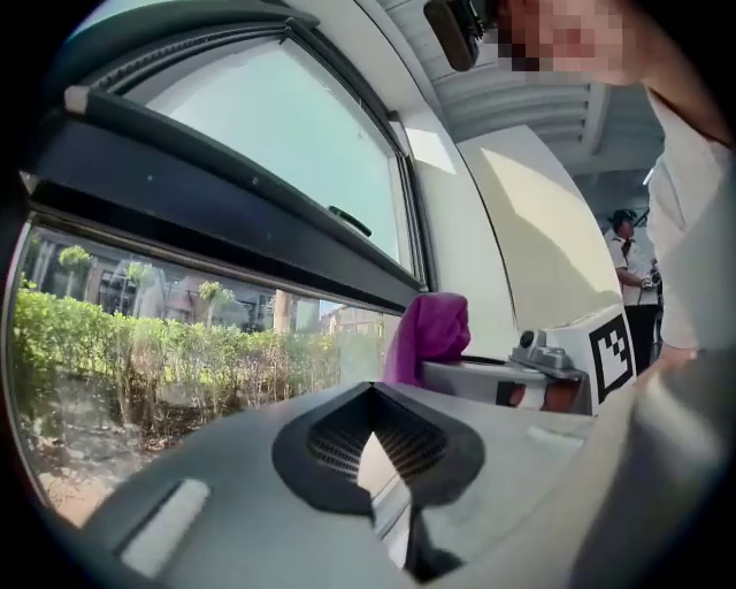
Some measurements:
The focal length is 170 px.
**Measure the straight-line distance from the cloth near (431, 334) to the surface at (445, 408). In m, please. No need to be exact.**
0.05 m

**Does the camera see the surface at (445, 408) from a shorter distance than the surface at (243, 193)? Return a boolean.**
True

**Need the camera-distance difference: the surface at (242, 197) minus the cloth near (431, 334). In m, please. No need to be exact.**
0.03 m

